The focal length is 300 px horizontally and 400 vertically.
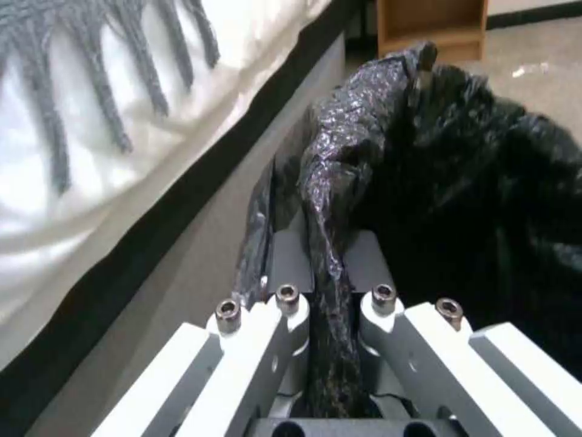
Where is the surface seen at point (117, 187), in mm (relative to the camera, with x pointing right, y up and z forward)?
(-171, 25, 290)

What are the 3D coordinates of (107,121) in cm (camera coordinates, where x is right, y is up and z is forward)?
(-17.4, 7.0, 27.7)

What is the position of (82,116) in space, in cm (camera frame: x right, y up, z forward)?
(-18.4, 6.8, 25.9)

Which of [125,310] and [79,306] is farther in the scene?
[125,310]

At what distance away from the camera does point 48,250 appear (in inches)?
9.52

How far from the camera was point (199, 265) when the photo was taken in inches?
20.48

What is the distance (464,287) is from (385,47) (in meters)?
1.29

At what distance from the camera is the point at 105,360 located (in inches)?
15.24

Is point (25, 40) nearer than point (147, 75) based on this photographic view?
Yes

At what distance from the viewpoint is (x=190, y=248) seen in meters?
0.49

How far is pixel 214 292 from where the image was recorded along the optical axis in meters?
0.57

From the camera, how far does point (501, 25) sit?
1350 mm

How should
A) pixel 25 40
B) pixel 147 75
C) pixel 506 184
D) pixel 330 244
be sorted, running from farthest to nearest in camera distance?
1. pixel 147 75
2. pixel 25 40
3. pixel 506 184
4. pixel 330 244

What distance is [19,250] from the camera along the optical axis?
22.1cm

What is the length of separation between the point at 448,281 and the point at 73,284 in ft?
1.12

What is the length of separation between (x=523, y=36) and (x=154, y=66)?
1515 millimetres

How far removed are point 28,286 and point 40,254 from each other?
2.1 cm

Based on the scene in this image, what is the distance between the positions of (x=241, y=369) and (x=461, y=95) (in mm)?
149

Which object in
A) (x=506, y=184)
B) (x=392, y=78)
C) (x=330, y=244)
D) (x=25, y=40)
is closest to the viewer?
(x=330, y=244)

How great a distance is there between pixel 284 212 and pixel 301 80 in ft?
2.29

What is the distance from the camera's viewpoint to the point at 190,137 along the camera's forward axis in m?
0.38

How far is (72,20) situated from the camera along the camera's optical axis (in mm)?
254

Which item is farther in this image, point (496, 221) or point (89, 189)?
point (89, 189)
